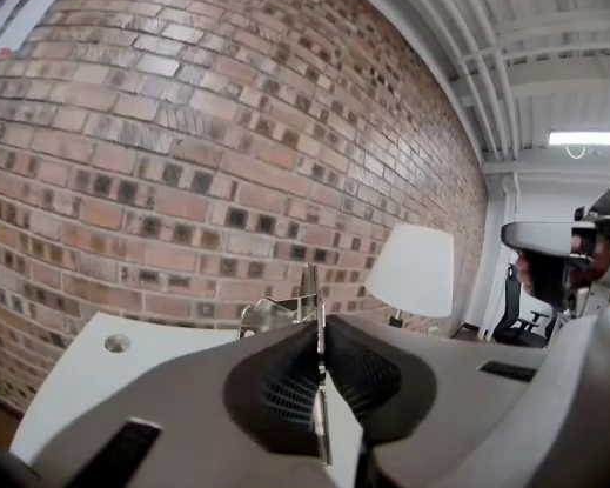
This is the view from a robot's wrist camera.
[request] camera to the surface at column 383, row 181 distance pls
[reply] 624 mm
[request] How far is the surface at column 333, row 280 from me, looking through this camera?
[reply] 586 mm
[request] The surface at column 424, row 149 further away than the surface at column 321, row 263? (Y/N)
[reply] Y
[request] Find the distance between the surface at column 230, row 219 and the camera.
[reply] 398 mm
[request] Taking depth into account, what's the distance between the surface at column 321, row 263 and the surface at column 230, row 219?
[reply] 297 mm
